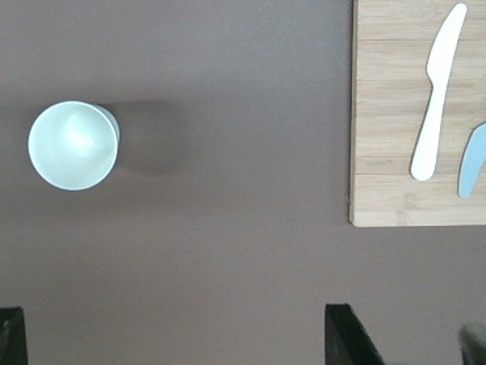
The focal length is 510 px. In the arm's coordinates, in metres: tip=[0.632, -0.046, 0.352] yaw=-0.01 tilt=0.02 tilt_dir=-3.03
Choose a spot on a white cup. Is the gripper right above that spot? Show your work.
White cup: at (75, 135)
Going straight down, the gripper lands at: (201, 145)
Offset right in the picture: about -0.127 m
Offset up in the picture: about 0.012 m
Picture right, in the arm's axes = (cos(yaw), sin(yaw)) = (cos(-0.01), sin(-0.01)) = (1.000, -0.010)
Picture up, in the arm's axes = (-sin(yaw), cos(yaw)) = (0.010, 1.000)
Move = offset right * picture right + offset up * picture up = -0.127 * (1.000, -0.010) + 0.012 * (0.010, 1.000) = (-0.127, 0.013) m
Target = tip + move = (0.632, -0.046) + (-0.127, 0.013) = (0.505, -0.033) m
Distance to move = sqrt((-0.127)^2 + 0.013^2) = 0.128 m
Lined up (within 0.02 m)? 0.128 >= 0.02, so no
